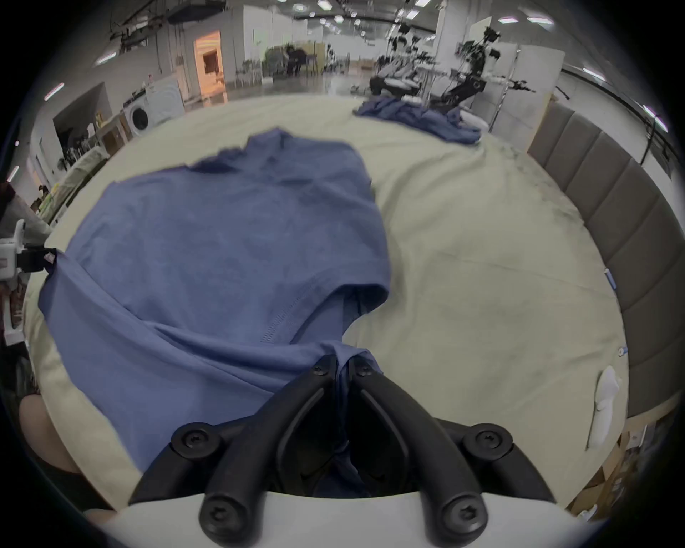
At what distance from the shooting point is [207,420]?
86mm

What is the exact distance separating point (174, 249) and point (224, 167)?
0.144 metres

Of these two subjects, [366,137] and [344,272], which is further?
[366,137]

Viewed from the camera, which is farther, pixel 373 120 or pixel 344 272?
pixel 373 120

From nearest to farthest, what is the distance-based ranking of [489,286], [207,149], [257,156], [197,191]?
[489,286], [197,191], [257,156], [207,149]

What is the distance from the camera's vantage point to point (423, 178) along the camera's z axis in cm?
25.4

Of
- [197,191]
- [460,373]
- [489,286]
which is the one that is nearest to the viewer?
[460,373]

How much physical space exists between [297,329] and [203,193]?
0.693ft

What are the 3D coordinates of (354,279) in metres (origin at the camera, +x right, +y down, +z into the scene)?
(0.008, 0.003, 0.132)

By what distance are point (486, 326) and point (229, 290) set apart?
214 millimetres

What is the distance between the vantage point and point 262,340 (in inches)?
4.73

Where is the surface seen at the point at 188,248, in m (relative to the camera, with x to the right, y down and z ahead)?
(-0.142, -0.023, 0.151)

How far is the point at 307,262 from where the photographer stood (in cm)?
14.7

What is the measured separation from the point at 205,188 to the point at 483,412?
37.0cm

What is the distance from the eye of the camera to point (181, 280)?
0.133 m

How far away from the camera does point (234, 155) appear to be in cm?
22.9

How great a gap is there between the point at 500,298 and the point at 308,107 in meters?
0.625

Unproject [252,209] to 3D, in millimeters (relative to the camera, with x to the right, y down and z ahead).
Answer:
(-87, -62, 178)

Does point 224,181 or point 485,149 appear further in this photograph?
point 485,149

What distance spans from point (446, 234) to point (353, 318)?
13.9cm

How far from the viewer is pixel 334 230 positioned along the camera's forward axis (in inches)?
6.39

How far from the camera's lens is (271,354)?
108mm

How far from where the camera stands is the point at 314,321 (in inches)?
5.04
